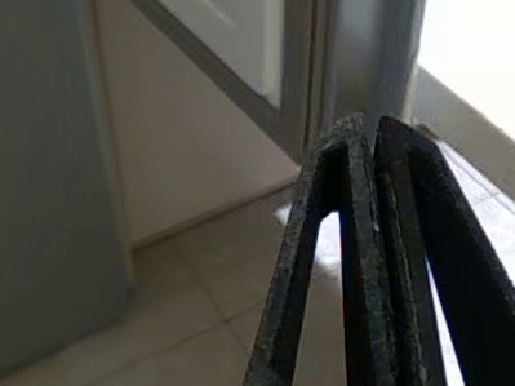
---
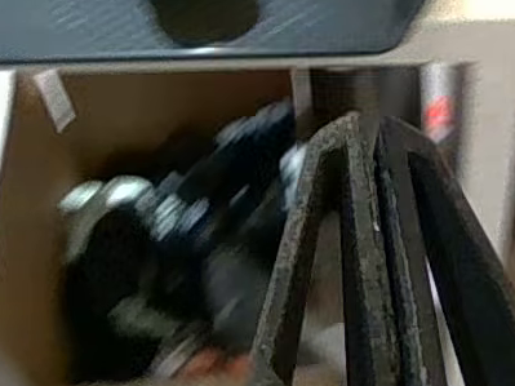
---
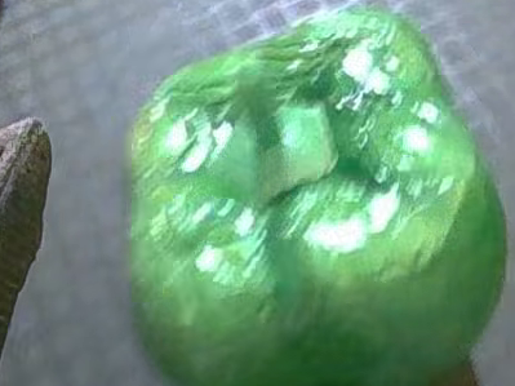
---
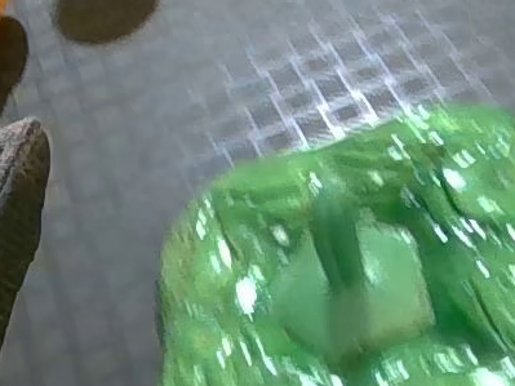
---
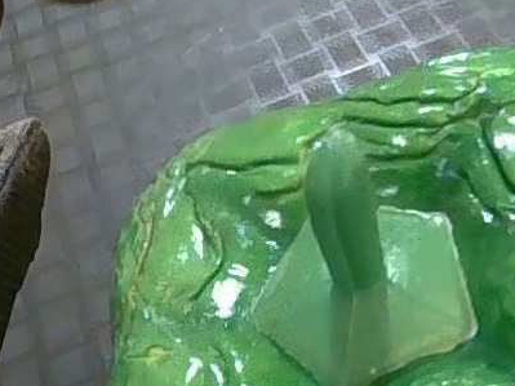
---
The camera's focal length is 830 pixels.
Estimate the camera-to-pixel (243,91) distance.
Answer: 7.9 in.
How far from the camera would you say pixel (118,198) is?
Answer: 7.4 in.
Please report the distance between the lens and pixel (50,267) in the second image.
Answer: 47.6 in.
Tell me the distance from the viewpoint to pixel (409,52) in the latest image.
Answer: 7.8 in.
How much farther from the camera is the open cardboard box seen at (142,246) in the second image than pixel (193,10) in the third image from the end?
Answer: 38.3 in.
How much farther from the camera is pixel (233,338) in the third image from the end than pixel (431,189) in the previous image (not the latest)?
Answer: 0.9 in.
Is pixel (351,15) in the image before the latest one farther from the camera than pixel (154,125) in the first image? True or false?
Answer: False.
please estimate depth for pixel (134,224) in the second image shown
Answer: 49.4 in.
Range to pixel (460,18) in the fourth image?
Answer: 9.6 in.
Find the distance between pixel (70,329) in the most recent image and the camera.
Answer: 6.7 in.
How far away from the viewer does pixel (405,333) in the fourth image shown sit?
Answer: 4.3 in.
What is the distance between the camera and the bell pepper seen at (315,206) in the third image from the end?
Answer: 5.5 in.
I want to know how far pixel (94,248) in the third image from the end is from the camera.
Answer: 9.2 in.
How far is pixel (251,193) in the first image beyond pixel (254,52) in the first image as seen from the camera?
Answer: 36.9 in.
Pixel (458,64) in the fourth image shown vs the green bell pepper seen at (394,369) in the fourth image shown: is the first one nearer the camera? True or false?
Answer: False.
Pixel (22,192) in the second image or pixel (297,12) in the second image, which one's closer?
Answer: Pixel (297,12) in the second image.
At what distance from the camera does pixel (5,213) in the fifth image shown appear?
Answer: 4.2 in.
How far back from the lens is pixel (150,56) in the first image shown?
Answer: 43.9 in.
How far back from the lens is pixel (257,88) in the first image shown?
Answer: 20.0 in.
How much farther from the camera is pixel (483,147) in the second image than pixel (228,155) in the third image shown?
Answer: 18.0 in.
